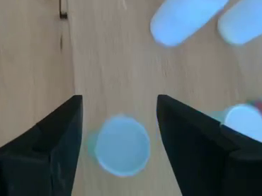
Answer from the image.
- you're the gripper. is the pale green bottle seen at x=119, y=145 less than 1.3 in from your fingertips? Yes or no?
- yes
